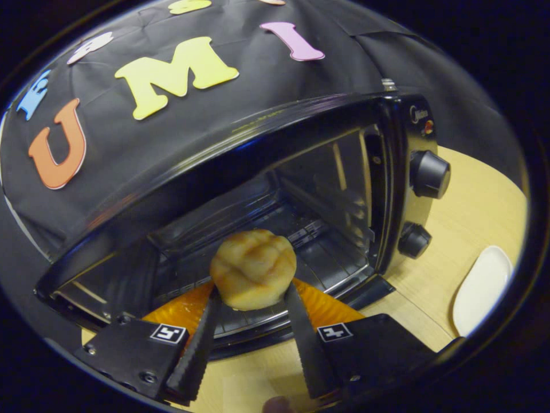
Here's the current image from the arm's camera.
1. How far is the point at column 361, row 139 from me, looking through this camera? I need it in mm.
The point at column 361, row 139 appears at a camera distance of 92 mm.
2. Camera distance of the point at column 377, row 273? I need it in mm.
The point at column 377, row 273 lies at roughly 161 mm from the camera.
3. quick q: the point at column 309, row 281 farther from cam than the point at column 293, row 80?
no
4. How far from the camera would you say the point at column 352, row 158 is? I need it in mm.
In camera coordinates, the point at column 352, row 158 has a depth of 110 mm.
